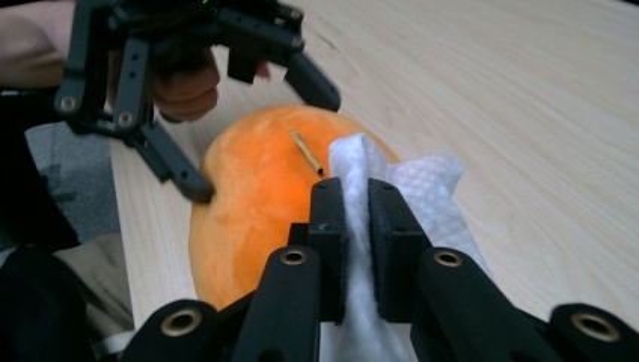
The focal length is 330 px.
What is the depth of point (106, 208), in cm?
113.8
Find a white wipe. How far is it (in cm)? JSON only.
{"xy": [369, 340], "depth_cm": 7.4}
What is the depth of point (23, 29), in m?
0.21
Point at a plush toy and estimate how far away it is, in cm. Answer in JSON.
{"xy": [259, 169], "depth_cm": 12.2}
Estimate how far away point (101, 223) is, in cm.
109.9
